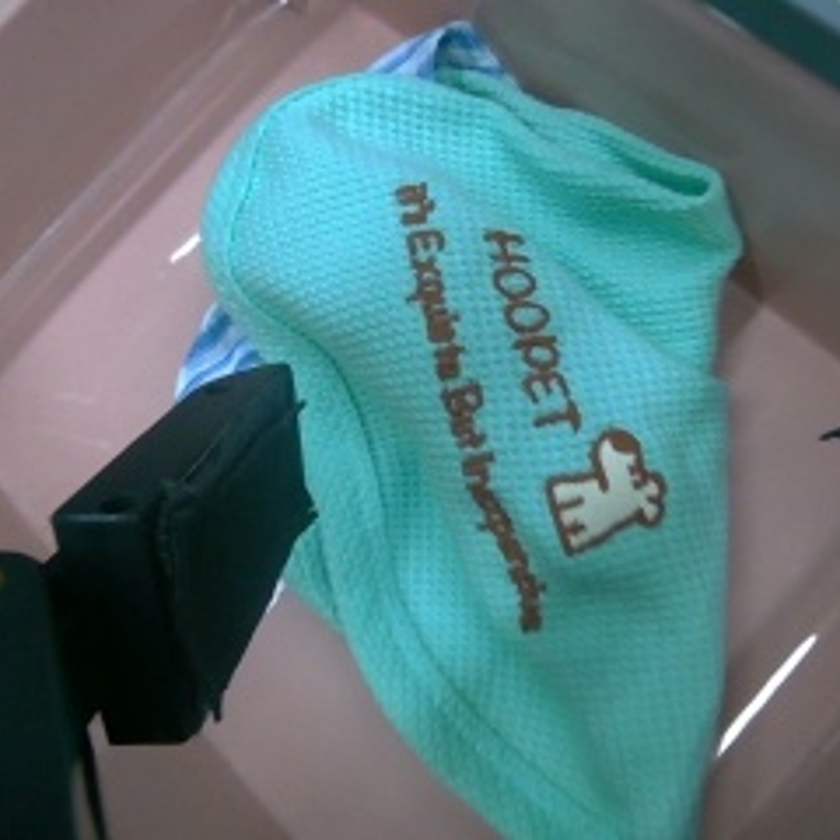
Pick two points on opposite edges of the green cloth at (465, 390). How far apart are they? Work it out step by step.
Physical span ≈ 16.1 cm
Edge pixels: (452, 787), (476, 73)
Span in pixels = √((476 − 452)² + (787 − 73)²) = 714 px
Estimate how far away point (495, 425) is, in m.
0.149
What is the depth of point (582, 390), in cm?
15.2
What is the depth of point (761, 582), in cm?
17.6
